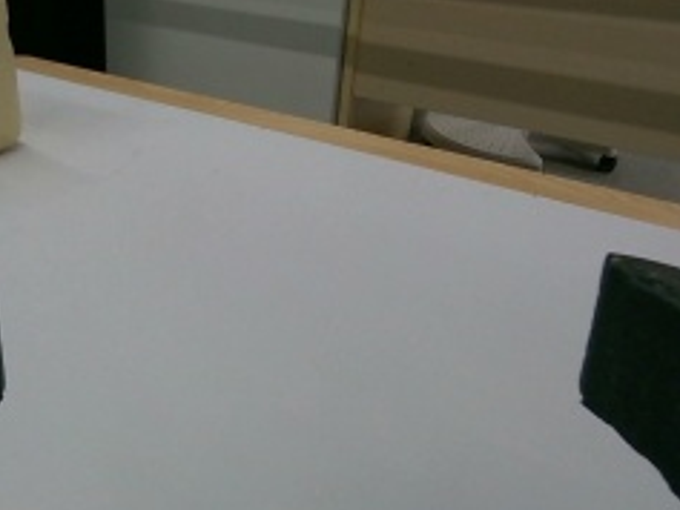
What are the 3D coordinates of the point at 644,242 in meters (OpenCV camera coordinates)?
(0.165, -0.008, 0.378)

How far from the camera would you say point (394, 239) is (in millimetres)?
352

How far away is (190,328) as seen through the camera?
0.264 meters

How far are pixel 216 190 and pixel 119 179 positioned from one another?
0.064 meters

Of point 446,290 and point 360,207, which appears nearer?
point 446,290

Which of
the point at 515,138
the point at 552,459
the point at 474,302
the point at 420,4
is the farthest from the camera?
the point at 515,138

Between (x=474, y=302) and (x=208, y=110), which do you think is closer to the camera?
(x=474, y=302)

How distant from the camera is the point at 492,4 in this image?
137.0cm

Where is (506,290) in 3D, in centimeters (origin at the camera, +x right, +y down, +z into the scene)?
(7.8, 1.7, 31.9)

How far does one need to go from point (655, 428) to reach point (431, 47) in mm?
1473

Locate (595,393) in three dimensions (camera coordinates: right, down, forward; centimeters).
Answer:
(3.5, 1.9, 9.5)

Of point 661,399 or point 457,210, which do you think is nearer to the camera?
point 661,399

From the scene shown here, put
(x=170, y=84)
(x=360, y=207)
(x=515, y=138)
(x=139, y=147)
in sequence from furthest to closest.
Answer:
1. (x=515, y=138)
2. (x=170, y=84)
3. (x=139, y=147)
4. (x=360, y=207)

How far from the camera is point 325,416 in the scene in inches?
9.07

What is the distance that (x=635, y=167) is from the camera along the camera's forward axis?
81.71 inches

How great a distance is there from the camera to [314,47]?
5.022 ft

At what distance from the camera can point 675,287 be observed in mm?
81

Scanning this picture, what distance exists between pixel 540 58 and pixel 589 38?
0.313ft

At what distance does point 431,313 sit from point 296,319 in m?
0.062

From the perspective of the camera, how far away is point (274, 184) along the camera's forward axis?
39.8cm

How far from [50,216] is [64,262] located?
0.052 m

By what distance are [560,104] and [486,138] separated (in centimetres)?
54.9

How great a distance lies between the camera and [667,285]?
0.267 ft
